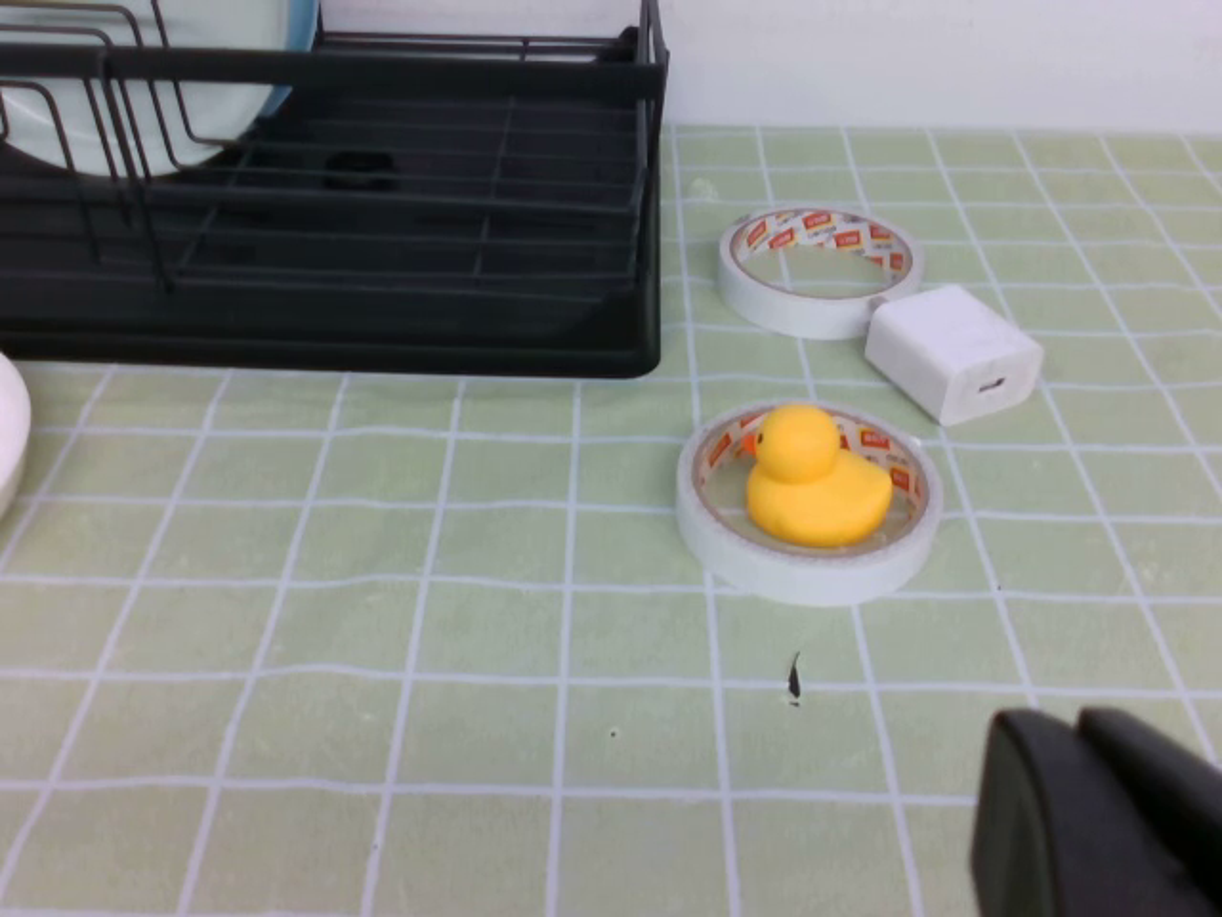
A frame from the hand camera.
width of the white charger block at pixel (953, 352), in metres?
0.065 m
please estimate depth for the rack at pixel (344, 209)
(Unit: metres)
0.528 m
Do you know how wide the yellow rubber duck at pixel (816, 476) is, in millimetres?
52 mm
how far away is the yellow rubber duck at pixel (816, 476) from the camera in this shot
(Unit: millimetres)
407 mm
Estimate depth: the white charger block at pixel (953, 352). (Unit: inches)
18.0 in
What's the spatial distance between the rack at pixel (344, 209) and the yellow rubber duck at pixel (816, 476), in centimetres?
25.8 cm
